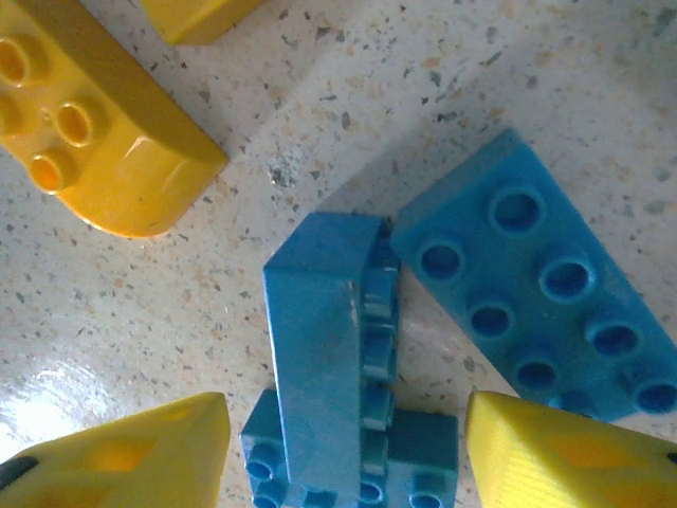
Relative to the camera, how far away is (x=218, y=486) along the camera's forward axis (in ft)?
0.287

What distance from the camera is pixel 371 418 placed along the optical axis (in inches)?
3.71

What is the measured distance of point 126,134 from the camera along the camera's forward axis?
88mm

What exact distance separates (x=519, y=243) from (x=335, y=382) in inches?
1.82

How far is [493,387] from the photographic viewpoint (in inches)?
4.61

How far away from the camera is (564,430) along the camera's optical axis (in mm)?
70

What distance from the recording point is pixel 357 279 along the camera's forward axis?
0.076 metres

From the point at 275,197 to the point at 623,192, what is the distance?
0.260ft

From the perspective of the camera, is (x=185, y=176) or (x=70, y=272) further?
(x=70, y=272)

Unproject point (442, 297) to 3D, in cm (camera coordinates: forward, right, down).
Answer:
(8.4, 2.1, 0.8)

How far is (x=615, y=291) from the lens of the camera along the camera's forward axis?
77mm

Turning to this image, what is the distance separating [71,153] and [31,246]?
6.3 cm

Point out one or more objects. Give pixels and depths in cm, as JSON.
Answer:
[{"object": "tall blue brick", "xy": [329, 338], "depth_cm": 8.3}, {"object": "curved yellow-orange brick", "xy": [96, 138], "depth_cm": 8.6}, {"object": "low blue brick", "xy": [349, 466], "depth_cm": 9.8}, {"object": "flat blue plate", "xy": [540, 297], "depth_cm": 8.0}]

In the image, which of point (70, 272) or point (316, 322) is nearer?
point (316, 322)

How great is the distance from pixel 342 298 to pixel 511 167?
0.038 metres

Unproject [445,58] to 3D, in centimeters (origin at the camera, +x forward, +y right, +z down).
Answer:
(8.4, 2.2, -4.1)

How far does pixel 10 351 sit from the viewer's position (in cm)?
16.4
